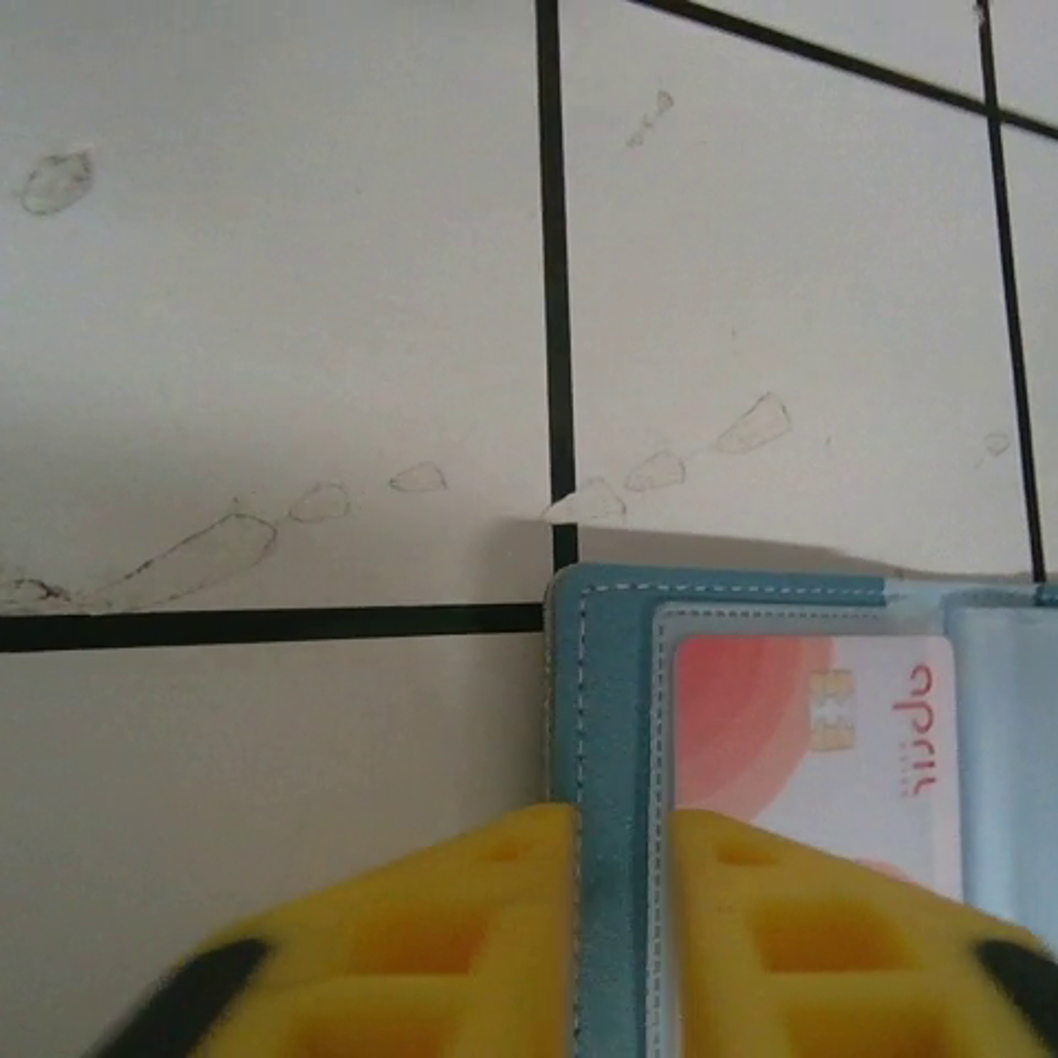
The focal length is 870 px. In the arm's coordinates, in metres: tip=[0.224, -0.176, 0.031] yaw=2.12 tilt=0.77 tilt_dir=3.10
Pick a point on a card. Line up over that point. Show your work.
Card: at (829, 739)
Where the gripper would land: (597, 844)
Offset right in the image ≈ 0.035 m
Offset up in the image ≈ 0.011 m
Image right, in the arm's axes = (cos(yaw), sin(yaw)) = (cos(2.12), sin(2.12)) = (-0.522, 0.853)
Image up, in the arm's axes = (-sin(yaw), cos(yaw)) = (-0.853, -0.522)
Move = offset right × image right + offset up × image up = 0.035 × (-0.522, 0.853) + 0.011 × (-0.853, -0.522) = (-0.028, 0.024) m
Target = tip + move = (0.224, -0.176) + (-0.028, 0.024) = (0.196, -0.152) m
Length of the move = √((-0.028)² + 0.024²) = 0.037 m
Lined up before moving (within 0.02 m)? 0.037 ≥ 0.02, so no
